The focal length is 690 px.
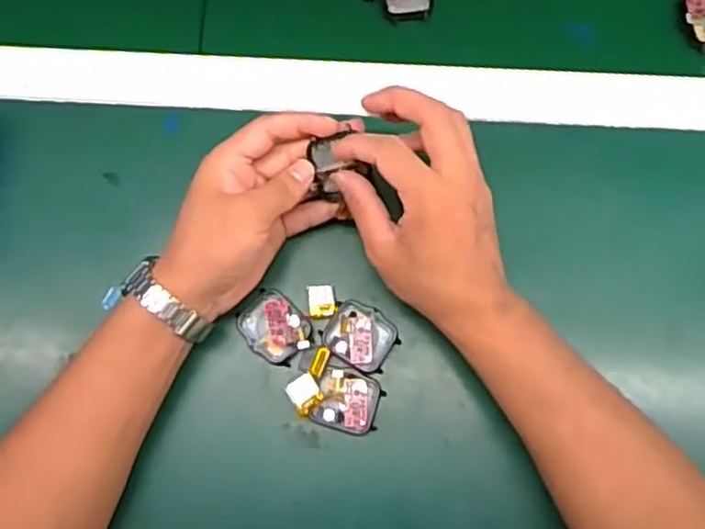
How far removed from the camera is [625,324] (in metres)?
0.46

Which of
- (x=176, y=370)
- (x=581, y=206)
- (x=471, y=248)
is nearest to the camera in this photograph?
(x=471, y=248)

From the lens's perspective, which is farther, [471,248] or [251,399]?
[251,399]

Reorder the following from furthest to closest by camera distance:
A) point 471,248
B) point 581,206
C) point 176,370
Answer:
point 581,206 > point 176,370 > point 471,248

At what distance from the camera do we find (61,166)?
1.604 ft

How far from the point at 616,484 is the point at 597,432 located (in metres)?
0.03

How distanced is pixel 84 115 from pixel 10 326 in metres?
0.15

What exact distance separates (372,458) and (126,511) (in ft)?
0.51

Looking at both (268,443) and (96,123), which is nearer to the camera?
(268,443)

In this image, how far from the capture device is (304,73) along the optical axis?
1.902 feet

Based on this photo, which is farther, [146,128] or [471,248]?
[146,128]

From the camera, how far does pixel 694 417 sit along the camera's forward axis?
1.441 feet

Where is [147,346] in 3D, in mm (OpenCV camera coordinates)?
(-121, 48, 405)

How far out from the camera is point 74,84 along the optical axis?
0.52 metres

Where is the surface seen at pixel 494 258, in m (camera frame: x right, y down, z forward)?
(0.082, -0.003, 0.400)

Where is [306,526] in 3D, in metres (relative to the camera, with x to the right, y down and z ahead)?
(-0.029, 0.166, 0.436)

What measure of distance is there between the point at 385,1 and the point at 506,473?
1.117ft

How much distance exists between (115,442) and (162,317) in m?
0.08

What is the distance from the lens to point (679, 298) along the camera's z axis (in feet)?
1.51

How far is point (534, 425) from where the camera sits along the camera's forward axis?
1.296ft

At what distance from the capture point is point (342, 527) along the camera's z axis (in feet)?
1.43

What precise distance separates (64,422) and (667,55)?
47.4cm

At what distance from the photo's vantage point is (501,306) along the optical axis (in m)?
0.40
